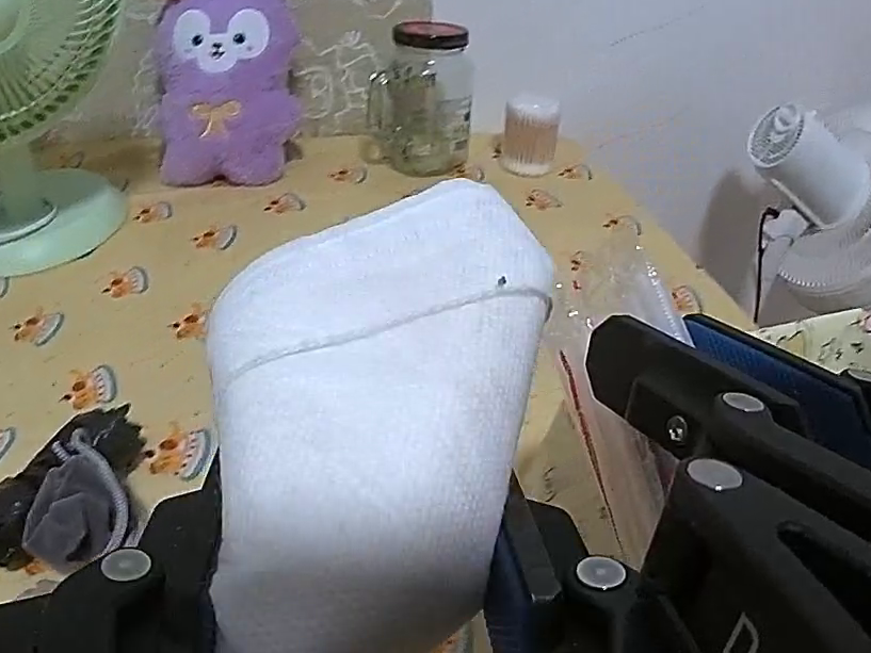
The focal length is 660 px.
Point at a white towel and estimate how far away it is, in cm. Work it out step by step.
Pixel: (370, 355)
Endpoints: (220, 450), (515, 446)
Size in pixels = √((515 − 220)² + (450 − 446)²) = 295 px
Real size ≈ 4.3 cm
Distance = focal length × real size ÷ size in pixels = 660 × 4.3 ÷ 295 = 9.6 cm
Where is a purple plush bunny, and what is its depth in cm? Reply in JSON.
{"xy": [228, 37], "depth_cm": 56.4}
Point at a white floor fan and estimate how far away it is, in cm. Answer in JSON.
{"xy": [861, 181], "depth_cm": 62.3}
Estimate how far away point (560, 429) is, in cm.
26.1
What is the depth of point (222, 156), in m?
0.590
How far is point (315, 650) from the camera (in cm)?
7.8
